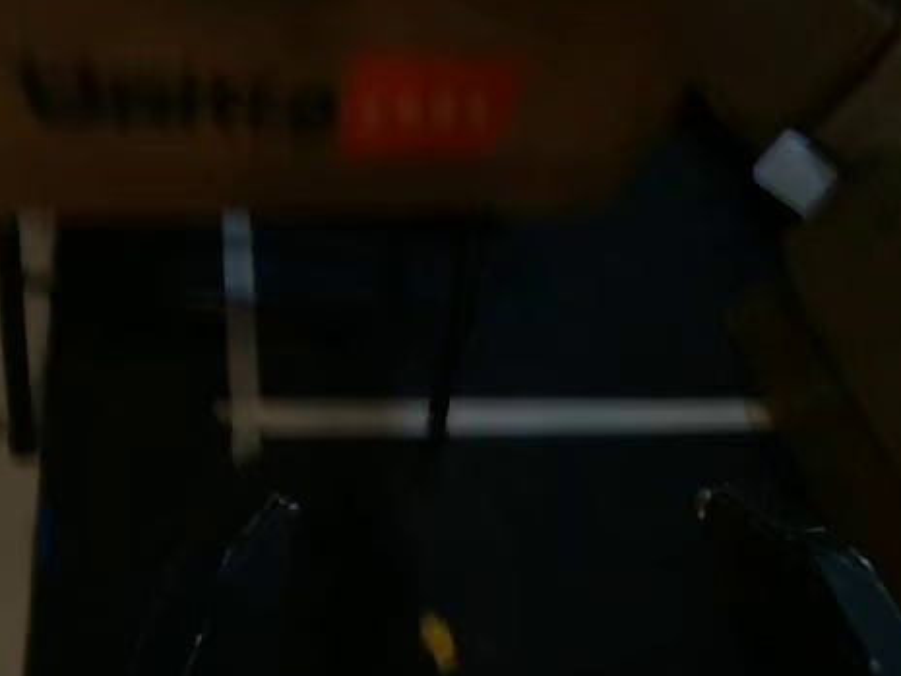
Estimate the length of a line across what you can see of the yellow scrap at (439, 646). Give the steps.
Actual span ≈ 6.1 cm
Endpoints: (428, 612), (449, 675)
Span in the image = √((449 - 428)² + (675 - 612)²) = 66 px
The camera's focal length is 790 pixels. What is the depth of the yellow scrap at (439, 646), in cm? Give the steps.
Distance = focal length × actual span / span in the image = 790 × 6.1 / 66 = 73.0 cm
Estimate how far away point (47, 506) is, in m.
0.709
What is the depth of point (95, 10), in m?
0.299
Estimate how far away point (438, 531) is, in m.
0.806
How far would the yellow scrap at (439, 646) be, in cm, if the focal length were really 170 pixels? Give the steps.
Distance = focal length × actual span / span in the image = 170 × 6.1 / 66 = 15.7 cm
